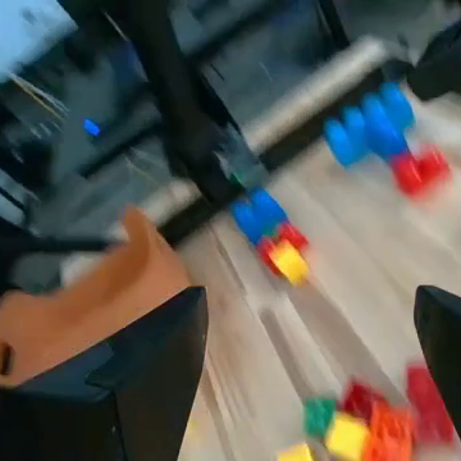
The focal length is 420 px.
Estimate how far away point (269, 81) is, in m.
2.934
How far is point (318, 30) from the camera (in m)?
3.076
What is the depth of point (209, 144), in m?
0.603
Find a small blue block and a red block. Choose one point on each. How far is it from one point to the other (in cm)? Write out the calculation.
Small blue block: pixel (398, 106), depth ≈ 58.1 cm
Red block: pixel (361, 396), depth ≈ 38.2 cm
Offset in the image plane ≈ 34.0 cm
Depth offset = 58.1 - 38.2 = 19.9 cm
Total distance = √(offset in the image plane² + depth offset²) = √(34.0² + 19.9²) = 39.4 cm
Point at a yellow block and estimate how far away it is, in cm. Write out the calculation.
Location: (290, 263)
Edge pixels: (276, 247), (304, 278)
Apparent span = √((304 - 276)² + (278 - 247)²) = 42 px
Actual span ≈ 5.4 cm
Depth = focal length · actual span / apparent span = 420 · 5.4 / 42 = 54.0 cm
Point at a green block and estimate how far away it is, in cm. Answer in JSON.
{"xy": [318, 407], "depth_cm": 39.7}
